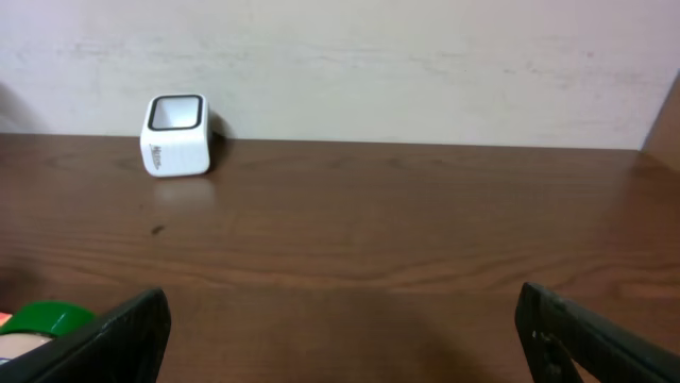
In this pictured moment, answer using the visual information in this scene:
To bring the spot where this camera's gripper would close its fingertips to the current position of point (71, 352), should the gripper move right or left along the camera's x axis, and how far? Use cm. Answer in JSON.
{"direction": "left", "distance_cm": 4.9}

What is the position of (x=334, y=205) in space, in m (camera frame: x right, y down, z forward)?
(-0.003, 0.020, 0.436)

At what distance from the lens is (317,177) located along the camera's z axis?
1.635 ft

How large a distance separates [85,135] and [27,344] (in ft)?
1.749

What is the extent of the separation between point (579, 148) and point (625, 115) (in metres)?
0.083

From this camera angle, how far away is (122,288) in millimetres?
313

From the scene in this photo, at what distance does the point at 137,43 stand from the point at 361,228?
0.460 metres

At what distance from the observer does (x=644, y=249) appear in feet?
1.220

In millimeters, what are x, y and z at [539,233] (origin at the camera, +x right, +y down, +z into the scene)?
(232, 50, 392)

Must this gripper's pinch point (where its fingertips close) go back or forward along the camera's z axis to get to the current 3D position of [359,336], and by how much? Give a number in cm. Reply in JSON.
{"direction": "forward", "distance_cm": 17.9}

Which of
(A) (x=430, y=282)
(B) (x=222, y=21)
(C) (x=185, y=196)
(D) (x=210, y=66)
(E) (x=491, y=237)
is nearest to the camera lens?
(A) (x=430, y=282)

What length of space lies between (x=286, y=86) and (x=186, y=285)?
36.4 cm

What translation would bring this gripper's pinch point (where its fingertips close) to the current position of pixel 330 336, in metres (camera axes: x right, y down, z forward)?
(-0.004, 0.082, 0.179)

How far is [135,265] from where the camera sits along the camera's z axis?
13.33 inches

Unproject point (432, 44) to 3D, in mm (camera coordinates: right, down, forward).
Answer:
(149, -225, 531)

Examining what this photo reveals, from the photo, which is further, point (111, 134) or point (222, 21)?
point (111, 134)

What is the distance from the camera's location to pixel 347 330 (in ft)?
0.918

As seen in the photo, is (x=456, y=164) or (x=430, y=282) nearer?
(x=430, y=282)

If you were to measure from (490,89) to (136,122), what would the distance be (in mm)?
609

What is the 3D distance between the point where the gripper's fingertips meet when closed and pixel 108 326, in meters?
0.054

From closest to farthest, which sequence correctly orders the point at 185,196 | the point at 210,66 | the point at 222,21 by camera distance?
the point at 185,196
the point at 222,21
the point at 210,66

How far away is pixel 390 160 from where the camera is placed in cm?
55.1

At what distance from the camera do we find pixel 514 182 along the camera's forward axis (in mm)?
496

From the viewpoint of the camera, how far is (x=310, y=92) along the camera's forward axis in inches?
22.50

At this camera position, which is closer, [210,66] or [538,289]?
[538,289]

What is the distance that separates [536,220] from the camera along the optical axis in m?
0.413

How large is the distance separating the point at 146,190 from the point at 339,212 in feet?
0.858
